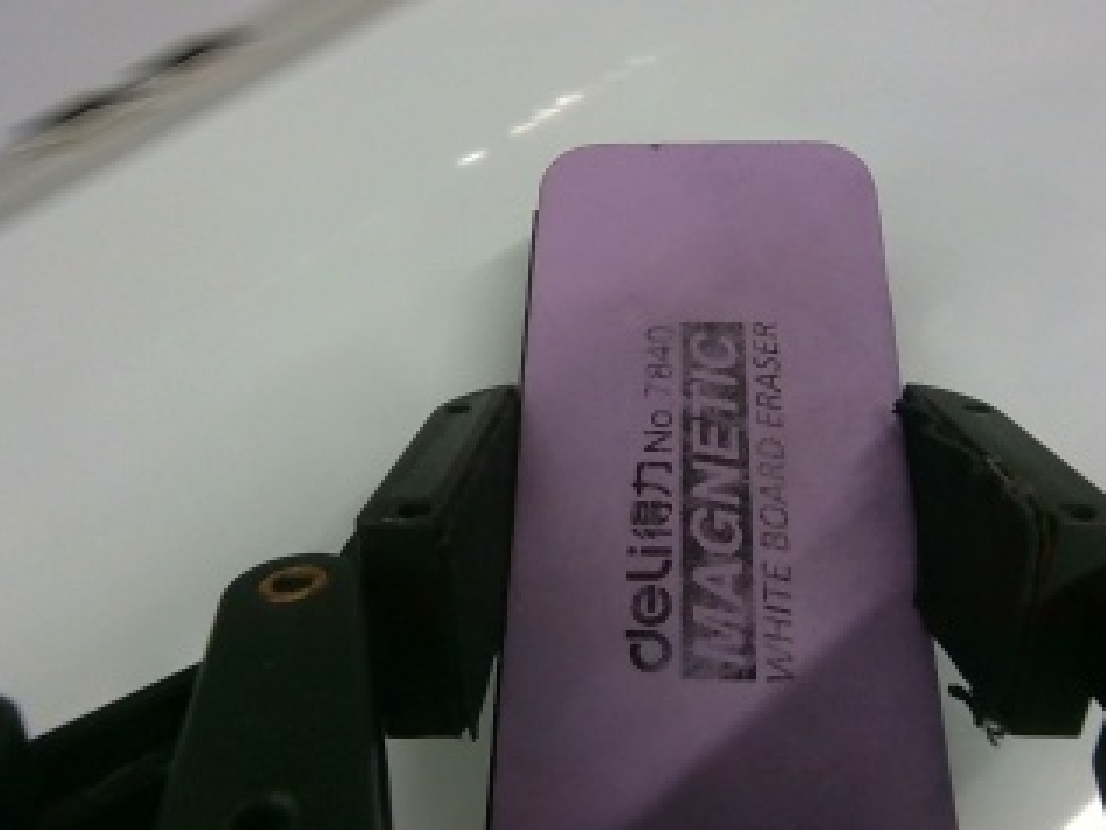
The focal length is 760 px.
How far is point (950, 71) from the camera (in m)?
0.158
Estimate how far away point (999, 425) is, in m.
0.083
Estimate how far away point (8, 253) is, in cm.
15.1
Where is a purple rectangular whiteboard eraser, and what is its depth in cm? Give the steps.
Location: (722, 695)
Opposite edges: (519, 492), (908, 492)
Apparent size = 908 - 519 = 389 px
Real size ≈ 4.4 cm
Distance from the camera = focal length * real size / apparent size = 760 * 4.4 / 389 = 8.6 cm
